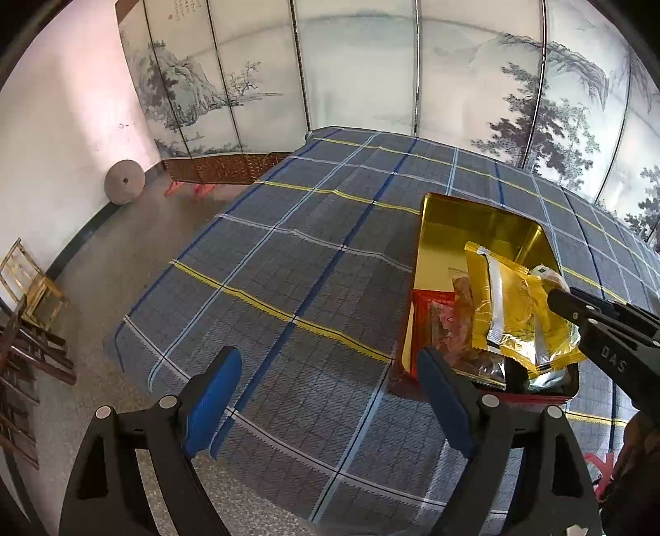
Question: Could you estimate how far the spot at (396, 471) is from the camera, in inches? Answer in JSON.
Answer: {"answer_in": 5.9}

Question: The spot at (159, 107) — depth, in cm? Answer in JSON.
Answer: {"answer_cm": 117.0}

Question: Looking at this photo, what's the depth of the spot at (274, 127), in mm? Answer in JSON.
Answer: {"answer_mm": 1121}

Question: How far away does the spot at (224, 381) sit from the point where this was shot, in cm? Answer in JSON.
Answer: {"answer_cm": 8.9}

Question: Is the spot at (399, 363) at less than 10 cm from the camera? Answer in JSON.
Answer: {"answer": false}

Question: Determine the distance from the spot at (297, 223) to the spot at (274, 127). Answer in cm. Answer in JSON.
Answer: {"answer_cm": 108.4}

